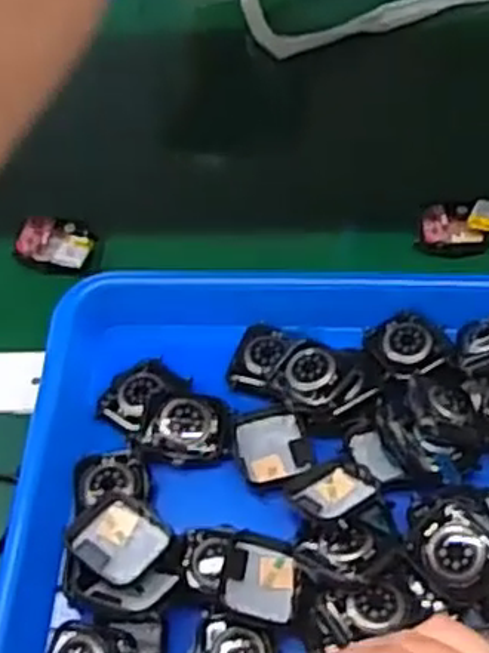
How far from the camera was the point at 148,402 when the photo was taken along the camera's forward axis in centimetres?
46.5

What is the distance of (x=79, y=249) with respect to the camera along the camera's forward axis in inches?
22.23

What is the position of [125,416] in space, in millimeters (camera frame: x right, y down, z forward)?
(-60, 47, 467)

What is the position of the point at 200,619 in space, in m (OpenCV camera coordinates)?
(-0.020, 0.133, 0.408)

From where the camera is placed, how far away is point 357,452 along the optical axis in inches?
17.40

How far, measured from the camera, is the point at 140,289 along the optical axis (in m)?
0.515

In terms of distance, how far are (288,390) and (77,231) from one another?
207 mm

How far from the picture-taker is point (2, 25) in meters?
0.183

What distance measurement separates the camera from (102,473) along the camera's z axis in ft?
1.463

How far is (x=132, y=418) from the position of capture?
46.4cm

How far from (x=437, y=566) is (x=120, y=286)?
9.11 inches

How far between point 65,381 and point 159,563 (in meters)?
0.117

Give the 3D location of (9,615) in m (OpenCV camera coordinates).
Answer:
(-0.103, 0.127, 0.399)

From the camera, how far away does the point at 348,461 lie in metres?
0.437

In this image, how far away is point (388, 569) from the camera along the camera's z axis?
39.0 centimetres

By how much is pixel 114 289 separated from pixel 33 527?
14.3cm
